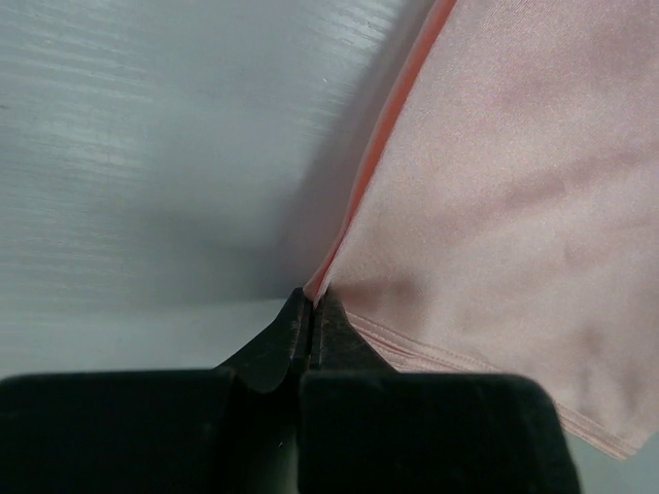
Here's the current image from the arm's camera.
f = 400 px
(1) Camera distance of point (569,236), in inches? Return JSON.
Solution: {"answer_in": 6.6}
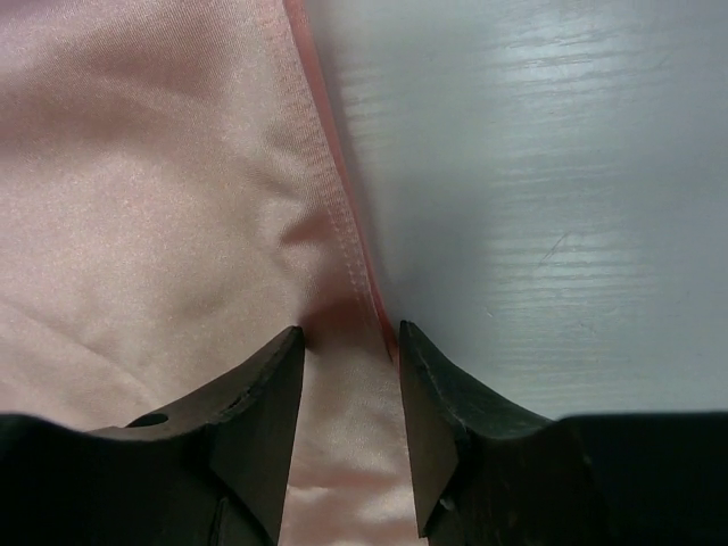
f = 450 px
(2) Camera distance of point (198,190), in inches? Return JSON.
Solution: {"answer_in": 5.6}
